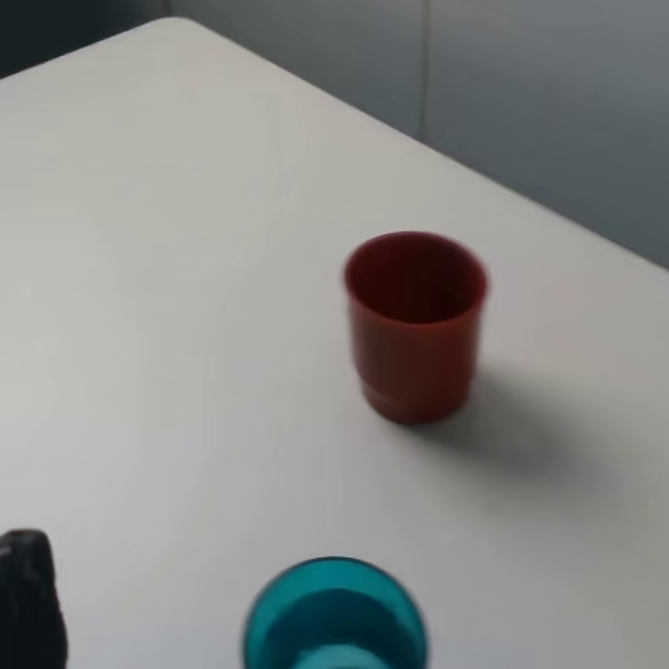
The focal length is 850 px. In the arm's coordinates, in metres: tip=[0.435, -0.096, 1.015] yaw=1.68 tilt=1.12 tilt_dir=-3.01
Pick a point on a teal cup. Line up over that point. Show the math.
Teal cup: pixel (333, 626)
Spot straight below the gripper: below the image
Gap right in the image ~ -0.015 m
Gap up in the image ~ 0.091 m
Image right, in the arm's axes = (cos(yaw), sin(yaw)) = (cos(1.68), sin(1.68)) = (-0.109, 0.994)
Image up, in the arm's axes = (-sin(yaw), cos(yaw)) = (-0.994, -0.109)
Move = gap right * image right + gap up * image up = -0.015 * (-0.109, 0.994) + 0.091 * (-0.994, -0.109) = (-0.089, -0.025) m
Target = tip + move = (0.435, -0.096) + (-0.089, -0.025) = (0.346, -0.121) m
Length of the move = sqrt((-0.089)**2 + (-0.025)**2) = 0.092 m
Already lined up (within 0.02 m)? 0.092 >= 0.02, so no
